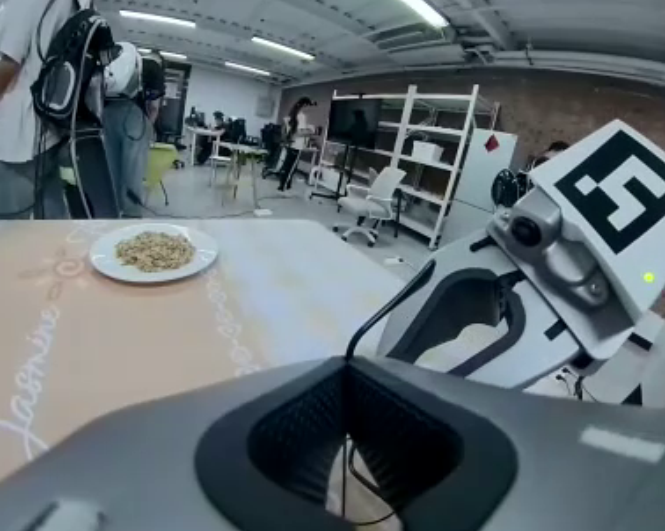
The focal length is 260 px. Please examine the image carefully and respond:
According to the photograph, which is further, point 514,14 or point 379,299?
point 514,14

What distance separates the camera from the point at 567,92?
2.06 m

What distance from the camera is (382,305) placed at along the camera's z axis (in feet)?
1.03

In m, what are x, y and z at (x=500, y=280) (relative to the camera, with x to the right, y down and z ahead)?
(0.098, 0.011, 0.139)

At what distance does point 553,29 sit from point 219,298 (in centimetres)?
398.0

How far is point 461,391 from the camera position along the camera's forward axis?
0.07 m

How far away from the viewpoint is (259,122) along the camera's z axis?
4.95 meters

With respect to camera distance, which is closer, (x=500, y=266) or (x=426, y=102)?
(x=500, y=266)

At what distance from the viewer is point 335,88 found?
183.14 inches

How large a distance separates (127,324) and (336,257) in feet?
0.95

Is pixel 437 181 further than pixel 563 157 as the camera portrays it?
Yes

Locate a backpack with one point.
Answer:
[41,85]

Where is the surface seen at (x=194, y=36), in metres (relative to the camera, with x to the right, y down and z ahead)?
(-2.773, -4.335, 3.650)

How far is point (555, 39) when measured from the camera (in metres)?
1.86

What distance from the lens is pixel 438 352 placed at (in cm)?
25.3

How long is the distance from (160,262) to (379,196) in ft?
9.26

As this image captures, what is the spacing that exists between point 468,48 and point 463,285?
4.12m

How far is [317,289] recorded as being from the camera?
1.038ft
